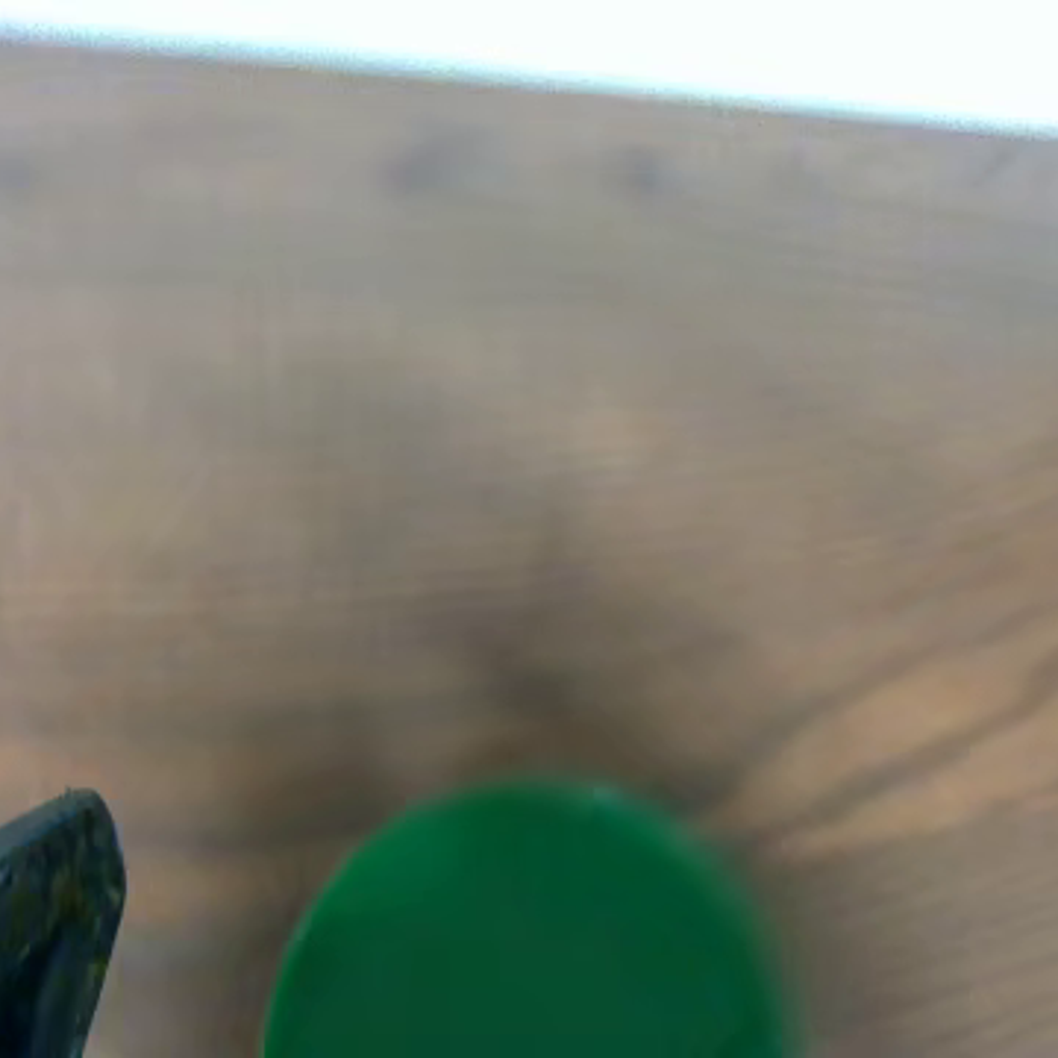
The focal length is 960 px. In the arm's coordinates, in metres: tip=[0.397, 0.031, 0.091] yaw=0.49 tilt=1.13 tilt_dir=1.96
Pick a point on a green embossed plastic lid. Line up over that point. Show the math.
Green embossed plastic lid: at (530, 927)
Where the gripper would land: (530, 960)
Error right in the picture ≈ 0.000 m
Error up in the picture ≈ 0.004 m
Picture right, in the arm's axes = (cos(yaw), sin(yaw)) = (cos(0.49), sin(0.49)) = (0.882, 0.471)
Picture up, in the arm's axes = (-sin(yaw), cos(yaw)) = (-0.471, 0.882)
Move = error right · picture right + error up · picture up = 0.000 · (0.882, 0.471) + 0.004 · (-0.471, 0.882) = (-0.002, 0.004) m
New position = tip + move = (0.397, 0.031) + (-0.002, 0.004) = (0.395, 0.035) m
Distance to move = √((-0.002)² + 0.004²) = 0.004 m
Lined up before the move (within 0.02 m)? 0.004 < 0.02, so yes
